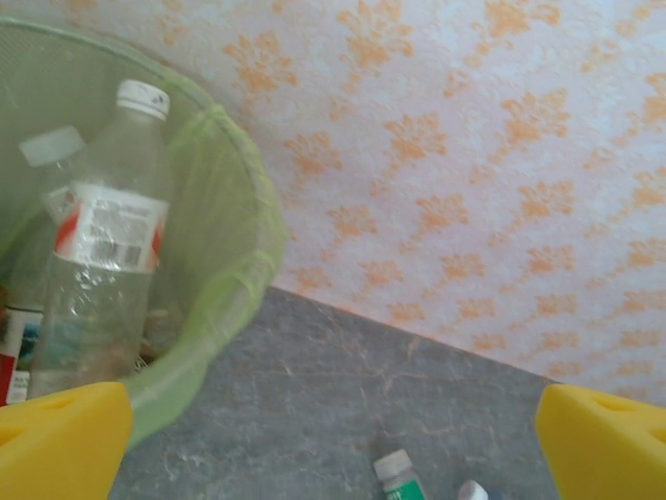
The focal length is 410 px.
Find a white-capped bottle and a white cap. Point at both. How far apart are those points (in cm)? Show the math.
White-capped bottle: at (109, 236), depth ≈ 24.8 cm
White cap: at (139, 96), depth ≈ 26.3 cm
Offset in the image plane ≈ 9.2 cm
Depth offset = 26.3 − 24.8 = 1.5 cm
Total distance = √(offset in the image plane² + depth offset²) = √(9.2² + 1.5²) = 9.3 cm
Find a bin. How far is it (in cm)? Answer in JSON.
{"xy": [60, 72], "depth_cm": 27.8}
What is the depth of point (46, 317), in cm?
25.4
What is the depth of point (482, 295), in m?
0.516
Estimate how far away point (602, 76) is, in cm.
29.1
